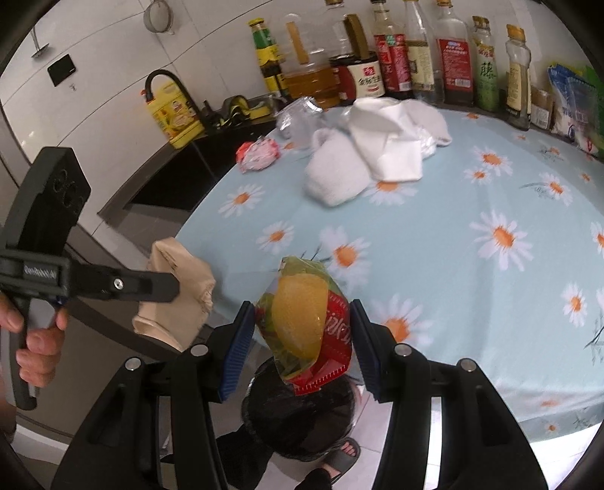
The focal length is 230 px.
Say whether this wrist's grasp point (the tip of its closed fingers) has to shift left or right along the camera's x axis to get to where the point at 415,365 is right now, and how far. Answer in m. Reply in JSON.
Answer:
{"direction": "right", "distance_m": 0.039}

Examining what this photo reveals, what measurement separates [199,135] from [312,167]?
0.657 meters

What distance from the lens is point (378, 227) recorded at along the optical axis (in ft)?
0.658

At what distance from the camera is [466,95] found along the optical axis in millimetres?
284

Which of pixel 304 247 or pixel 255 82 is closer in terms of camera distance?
pixel 304 247

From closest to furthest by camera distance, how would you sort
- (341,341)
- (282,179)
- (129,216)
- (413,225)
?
(341,341) → (413,225) → (282,179) → (129,216)

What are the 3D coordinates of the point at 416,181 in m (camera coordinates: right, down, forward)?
(0.128, -0.076, 0.220)

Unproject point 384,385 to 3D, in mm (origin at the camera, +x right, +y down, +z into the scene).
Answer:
(28, 44, 64)

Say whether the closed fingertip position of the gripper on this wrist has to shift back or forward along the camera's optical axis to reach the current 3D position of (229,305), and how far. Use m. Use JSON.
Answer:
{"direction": "forward", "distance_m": 0.077}

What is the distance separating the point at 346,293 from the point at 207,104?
0.750 meters

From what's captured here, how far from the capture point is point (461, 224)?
0.556 feet

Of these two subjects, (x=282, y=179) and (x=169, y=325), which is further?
(x=282, y=179)

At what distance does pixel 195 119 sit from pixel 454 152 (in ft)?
2.505

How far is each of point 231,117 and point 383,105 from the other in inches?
19.93

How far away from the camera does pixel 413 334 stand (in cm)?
13.7

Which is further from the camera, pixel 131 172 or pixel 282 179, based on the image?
pixel 131 172

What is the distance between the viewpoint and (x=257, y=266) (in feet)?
0.720

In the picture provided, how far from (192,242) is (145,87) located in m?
0.486

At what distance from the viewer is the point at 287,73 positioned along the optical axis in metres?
0.389

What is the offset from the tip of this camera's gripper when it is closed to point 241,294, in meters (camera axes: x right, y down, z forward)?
(-0.053, 0.003, 0.077)

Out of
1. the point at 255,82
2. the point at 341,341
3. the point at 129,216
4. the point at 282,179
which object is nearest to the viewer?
the point at 341,341

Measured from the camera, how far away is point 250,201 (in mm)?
286

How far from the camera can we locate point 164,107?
0.555 metres

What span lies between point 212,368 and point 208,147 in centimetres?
73.7

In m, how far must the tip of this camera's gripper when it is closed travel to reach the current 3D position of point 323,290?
0.025

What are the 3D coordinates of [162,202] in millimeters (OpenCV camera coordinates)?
(-425, -152, 627)

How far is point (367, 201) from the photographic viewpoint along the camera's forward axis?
224 millimetres
